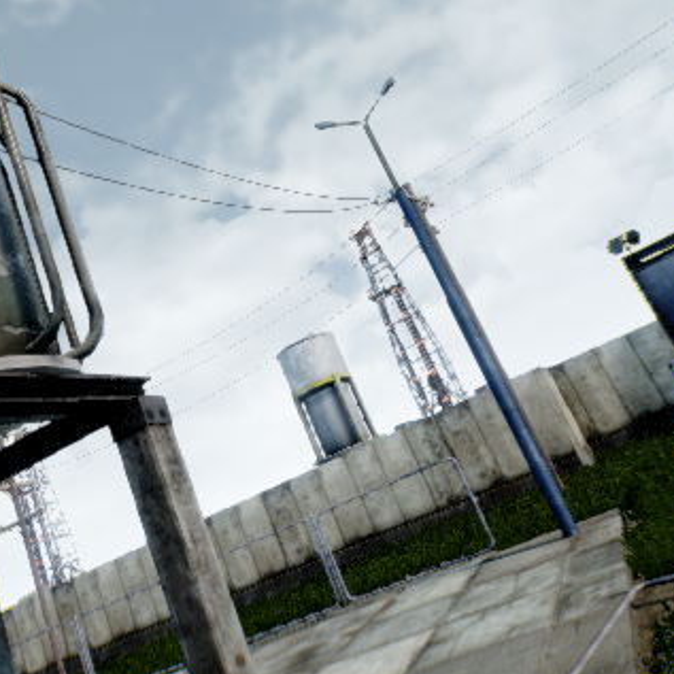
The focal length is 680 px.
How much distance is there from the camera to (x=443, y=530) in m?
21.3

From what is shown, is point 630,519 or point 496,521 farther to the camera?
point 496,521

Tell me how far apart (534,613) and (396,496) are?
15.1 m

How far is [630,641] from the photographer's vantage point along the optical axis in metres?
6.94

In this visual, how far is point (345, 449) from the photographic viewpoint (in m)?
43.3

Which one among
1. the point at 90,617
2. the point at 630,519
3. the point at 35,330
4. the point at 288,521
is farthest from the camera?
the point at 90,617

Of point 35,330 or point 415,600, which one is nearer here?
point 35,330

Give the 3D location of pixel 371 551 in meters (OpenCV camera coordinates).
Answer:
(1.04, 7.02, 23.31)

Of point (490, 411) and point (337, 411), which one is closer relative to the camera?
point (490, 411)

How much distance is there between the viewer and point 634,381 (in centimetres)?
2486

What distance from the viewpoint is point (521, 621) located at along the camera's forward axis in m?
9.13

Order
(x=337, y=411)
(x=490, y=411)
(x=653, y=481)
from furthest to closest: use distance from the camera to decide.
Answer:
(x=337, y=411), (x=490, y=411), (x=653, y=481)

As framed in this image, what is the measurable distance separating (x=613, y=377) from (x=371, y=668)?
59.3 ft

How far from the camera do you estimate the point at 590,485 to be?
16.8m

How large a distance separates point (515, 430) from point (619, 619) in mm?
6316

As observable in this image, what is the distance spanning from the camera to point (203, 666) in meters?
4.68

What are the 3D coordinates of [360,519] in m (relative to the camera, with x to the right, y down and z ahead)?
(0.74, 6.34, 24.65)

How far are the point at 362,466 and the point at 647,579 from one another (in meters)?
15.8

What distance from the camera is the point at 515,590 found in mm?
11004

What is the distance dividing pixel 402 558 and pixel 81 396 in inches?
611

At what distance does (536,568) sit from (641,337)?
1544 cm

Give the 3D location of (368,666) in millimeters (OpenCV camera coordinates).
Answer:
(414, 4649, 10134)

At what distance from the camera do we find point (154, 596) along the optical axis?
27.5 metres
